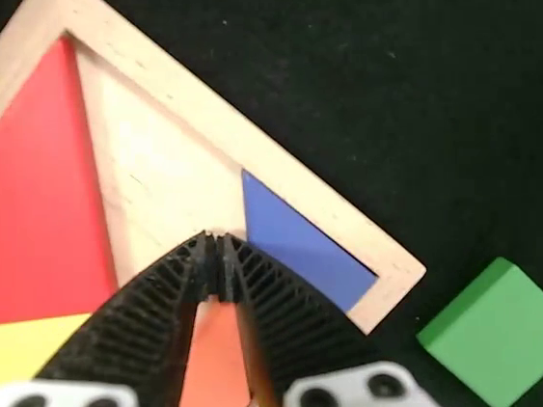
Quick one: depth of the wooden tray near (191, 107)?
1. 154 mm 2. 110 mm 3. 305 mm 4. 217 mm

2

Would pixel (76, 284) be more than 200 mm from the camera in this shot?
1. No 2. Yes

1

Estimate how far from the lens pixel (15, 336) is.
1. 1157 mm 2. 122 mm 3. 547 mm 4. 258 mm

2

Find the depth of pixel (200, 105).
1. 110 mm 2. 57 mm

1

